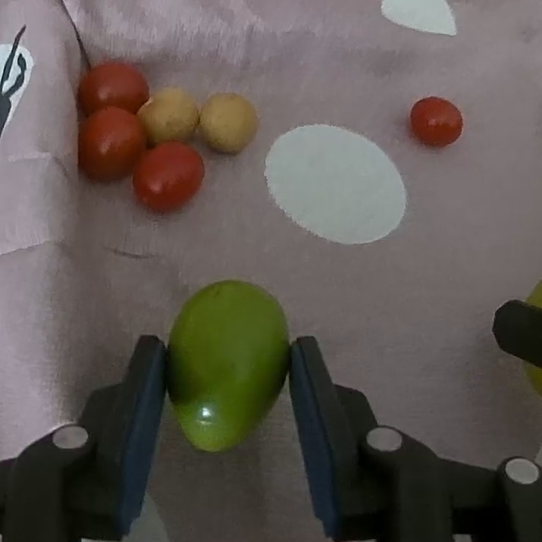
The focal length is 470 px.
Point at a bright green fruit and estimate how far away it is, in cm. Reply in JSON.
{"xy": [228, 364], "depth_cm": 10.9}
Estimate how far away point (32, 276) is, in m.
0.133
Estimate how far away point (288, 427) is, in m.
0.144
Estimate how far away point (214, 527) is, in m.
0.121
